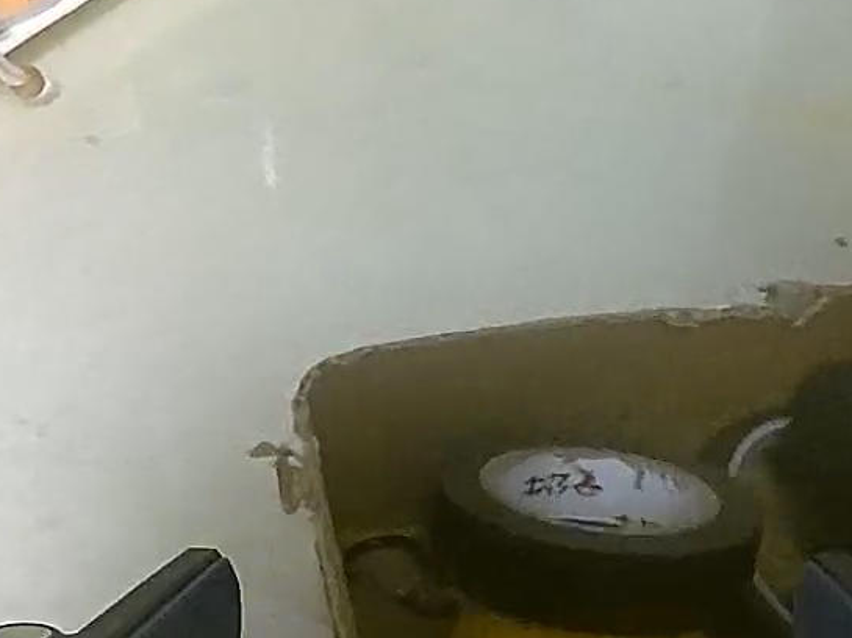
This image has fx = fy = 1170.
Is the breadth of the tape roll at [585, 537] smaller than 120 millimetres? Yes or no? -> yes
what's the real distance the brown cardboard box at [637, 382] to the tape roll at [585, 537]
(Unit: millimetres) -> About 65 millimetres, straight-line.
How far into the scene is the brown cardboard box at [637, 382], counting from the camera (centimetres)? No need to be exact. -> Its depth is about 28 centimetres.
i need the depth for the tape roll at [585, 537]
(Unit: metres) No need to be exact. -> Depth: 0.22 metres.
